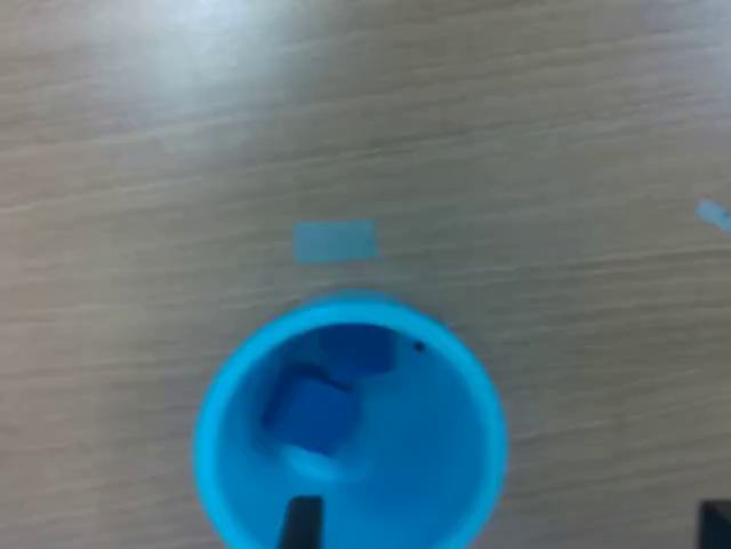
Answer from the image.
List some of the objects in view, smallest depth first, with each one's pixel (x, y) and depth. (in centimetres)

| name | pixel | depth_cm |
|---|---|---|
| blue cube | [310, 412] | 27.6 |
| blue plastic cup | [424, 466] | 27.9 |
| blue tape piece | [340, 240] | 28.7 |
| blue tape piece | [711, 212] | 28.9 |

